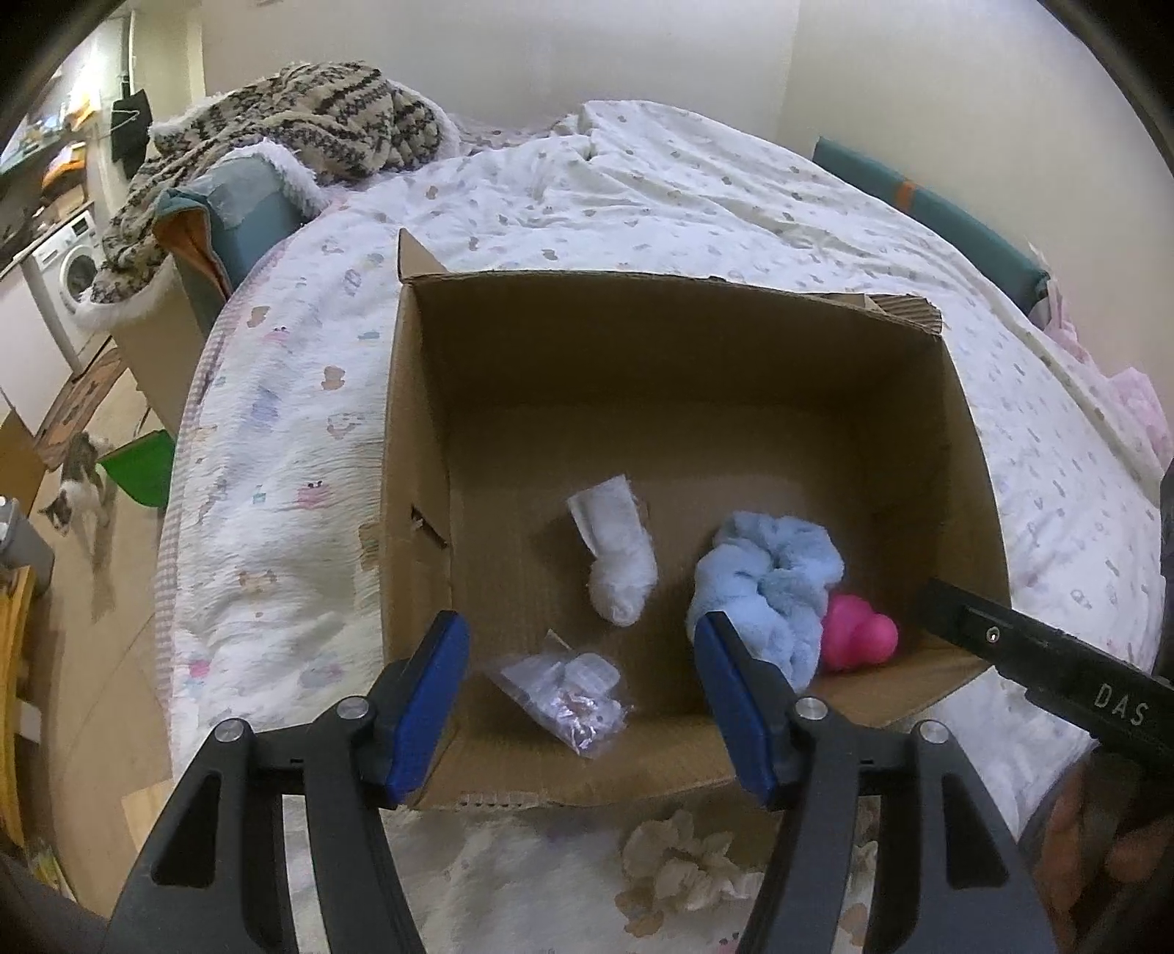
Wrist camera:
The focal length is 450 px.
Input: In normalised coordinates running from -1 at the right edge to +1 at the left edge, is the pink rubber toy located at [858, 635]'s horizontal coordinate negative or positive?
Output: negative
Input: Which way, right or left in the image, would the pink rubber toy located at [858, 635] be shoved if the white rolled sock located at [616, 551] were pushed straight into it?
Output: right
